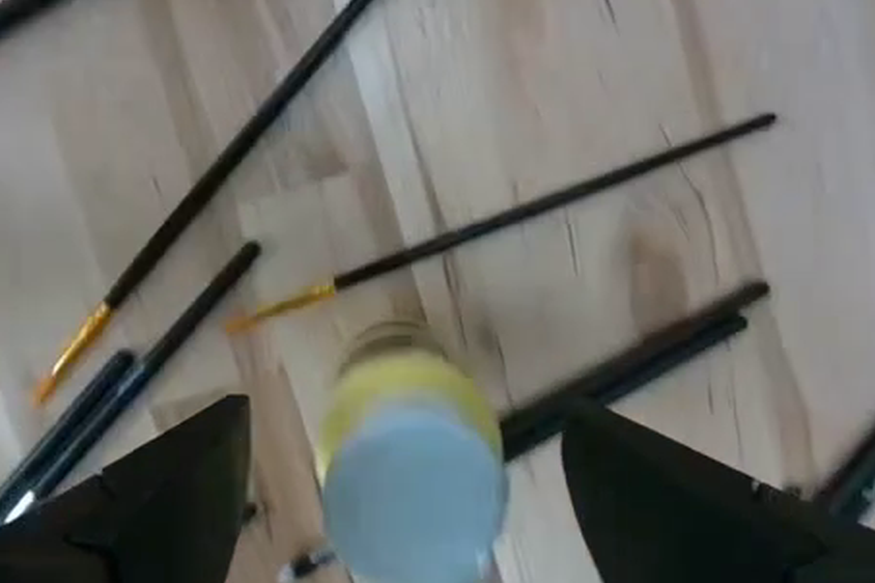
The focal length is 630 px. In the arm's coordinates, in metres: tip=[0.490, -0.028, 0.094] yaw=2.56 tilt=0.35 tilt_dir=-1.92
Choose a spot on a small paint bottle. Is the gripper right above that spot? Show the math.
Small paint bottle: pixel (412, 446)
Where the gripper would land: (411, 438)
Gap right in the picture ≈ 0.000 m
Gap up in the picture ≈ 0.004 m
Picture right, in the arm's axes = (cos(yaw), sin(yaw)) = (cos(2.56), sin(2.56)) = (-0.836, 0.549)
Picture up, in the arm's axes = (-sin(yaw), cos(yaw)) = (-0.549, -0.836)
Move = gap right · picture right + gap up · picture up = 0.000 · (-0.836, 0.549) + 0.004 · (-0.549, -0.836) = (-0.002, -0.003) m
Target = tip + move = (0.490, -0.028) + (-0.002, -0.003) = (0.488, -0.031) m
Length of the move = √((-0.002)² + (-0.003)²) = 0.004 m
Lined up (within 0.02 m)? 0.004 < 0.02, so yes
